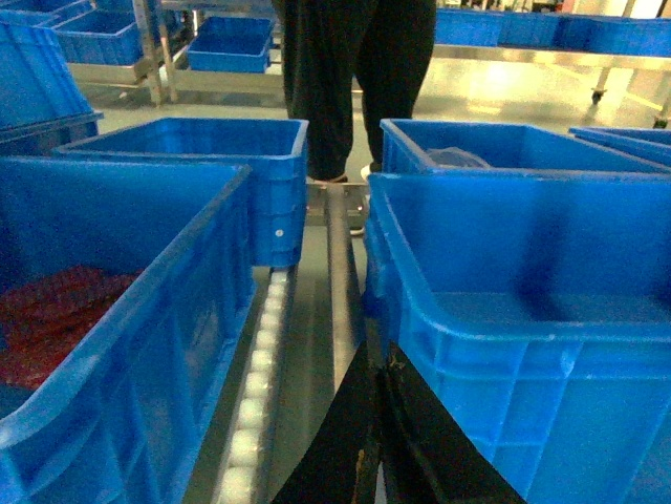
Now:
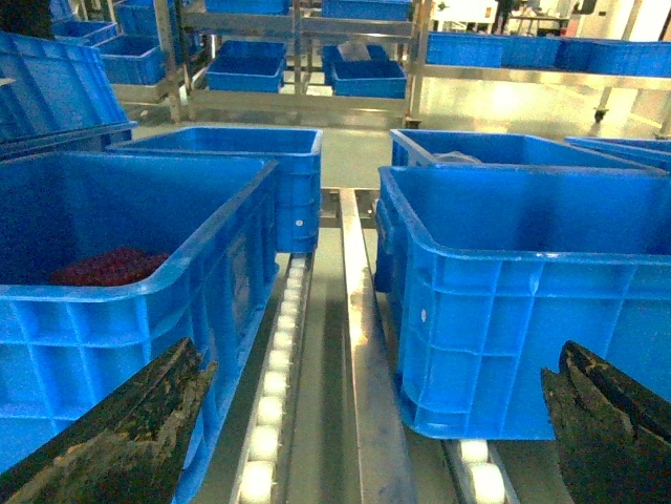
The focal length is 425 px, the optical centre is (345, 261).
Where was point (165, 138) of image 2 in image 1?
[131, 132]
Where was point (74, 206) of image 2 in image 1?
[18, 219]
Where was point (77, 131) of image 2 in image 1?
[27, 127]
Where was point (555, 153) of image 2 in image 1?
[560, 147]
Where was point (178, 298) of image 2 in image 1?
[85, 411]
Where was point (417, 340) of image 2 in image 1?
hidden
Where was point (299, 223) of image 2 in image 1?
[279, 233]
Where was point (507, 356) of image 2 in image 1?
[529, 445]
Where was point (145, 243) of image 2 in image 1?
[104, 259]
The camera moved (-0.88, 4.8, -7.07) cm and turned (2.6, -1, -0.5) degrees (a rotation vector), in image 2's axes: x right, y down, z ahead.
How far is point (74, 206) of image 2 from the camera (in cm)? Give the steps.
Same point in image 1: (18, 219)
Lens distortion: small
Corrected for the turn = (18, 219) rotated by (-2.6, 1, 0.5) degrees = (31, 236)
Shift in x = 31 − 74 = -43 px
Pixels from centre = 31 − 345 = -314 px
Depth = (focal length × move right − pixels from centre × move ahead) / shift = (425 × (-0.88) − (-314) × (-7.07)) / (-43) = (-374 − 2219.98) / (-43) = -2593.98 / (-43) = 60.3 cm
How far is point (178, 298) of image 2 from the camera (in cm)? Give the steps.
Same point in image 1: (85, 411)
Lens distortion: small
Corrected for the turn = (85, 411) rotated by (-2.6, 1, 0.5) degrees = (89, 429)
Shift in y = 429 − 298 = 131 px
Pixels from centre = 429 − 261 = 168 px
Depth = (focal length × move down − pixels from centre × move ahead) / shift = (425 × 4.8 − 168 × (-7.07)) / 131 = (2040 − (-1187.76)) / 131 = 3227.76 / 131 = 24.6 cm
